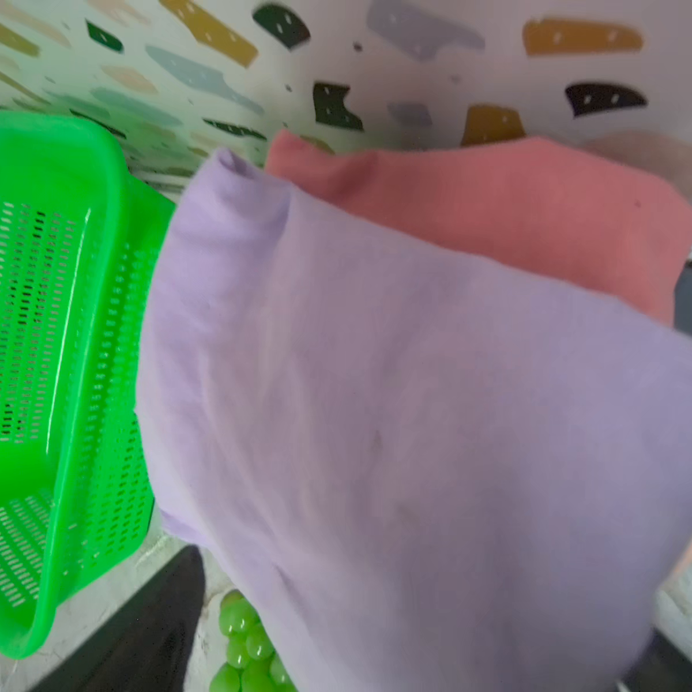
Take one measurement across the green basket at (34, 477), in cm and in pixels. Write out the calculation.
Actual span: about 35.8 cm
Edge pixels: (25, 656), (63, 117)
Span in pixels = sqrt((63 - 25)^2 + (656 - 117)^2) = 540 px
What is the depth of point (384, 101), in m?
0.174
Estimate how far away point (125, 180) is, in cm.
24.1
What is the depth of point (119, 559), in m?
0.336
